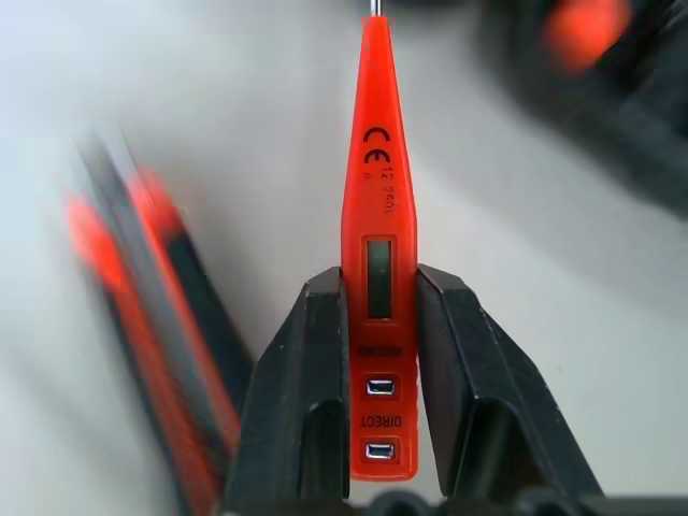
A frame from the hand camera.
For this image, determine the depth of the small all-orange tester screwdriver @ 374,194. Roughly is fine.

about 9 cm

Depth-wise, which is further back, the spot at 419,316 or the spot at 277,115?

the spot at 277,115

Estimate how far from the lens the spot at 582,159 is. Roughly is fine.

about 13 cm

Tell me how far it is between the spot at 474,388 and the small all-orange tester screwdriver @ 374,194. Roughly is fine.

about 4 cm

